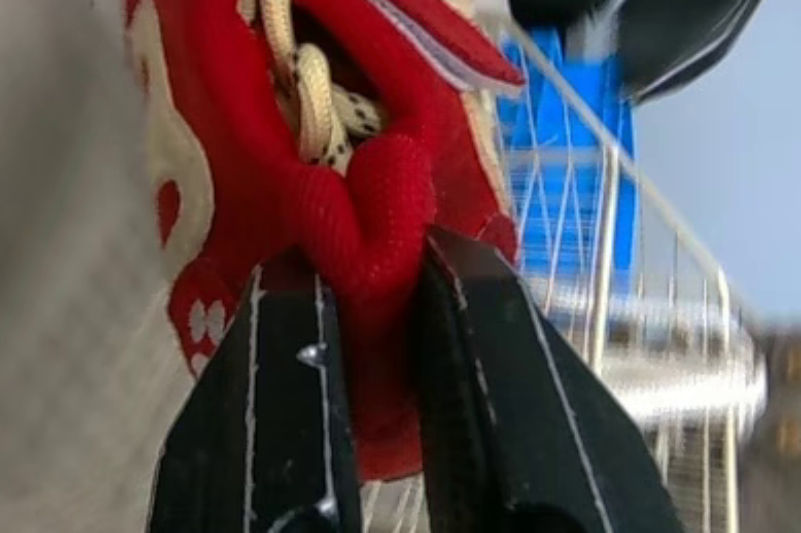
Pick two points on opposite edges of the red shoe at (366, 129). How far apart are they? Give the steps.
Actual size ~ 5.1 cm
Opposite edges: (151, 162), (491, 111)
Size in pixels = sqrt((491 - 151)**2 + (162 - 111)**2) = 344 px
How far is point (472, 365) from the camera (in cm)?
6.7
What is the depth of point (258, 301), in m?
0.075
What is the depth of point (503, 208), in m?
0.117
